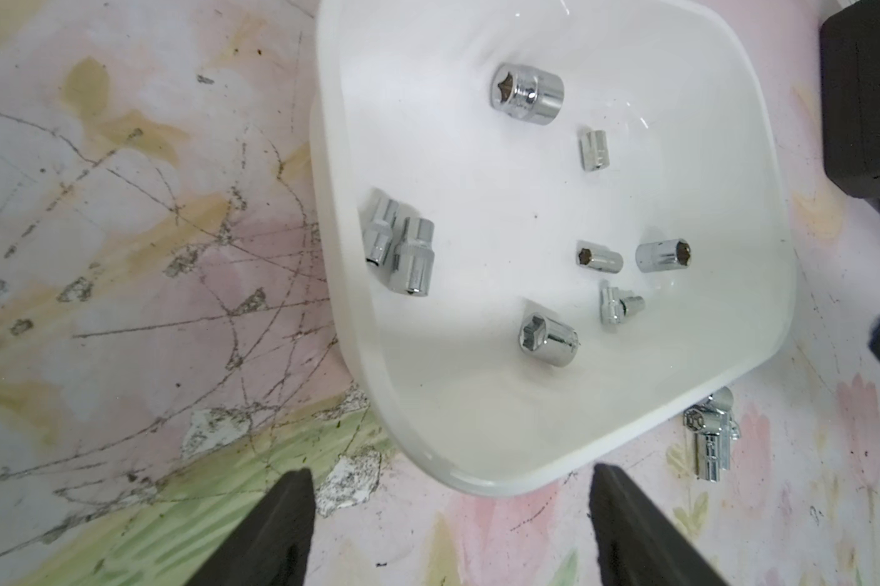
With respect to the gripper tips, the lateral displacement of the small socket @ <658, 257> is 12.4 cm right.
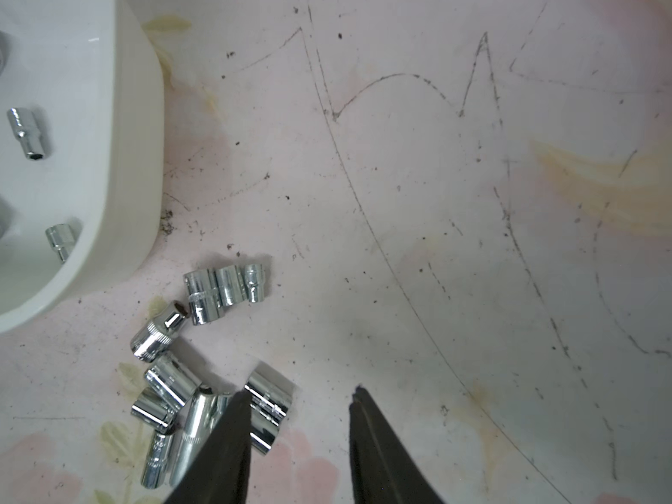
With respect to the gripper tips, the lateral displacement of the shiny chrome socket @ <153, 338> is 7.4 cm left.
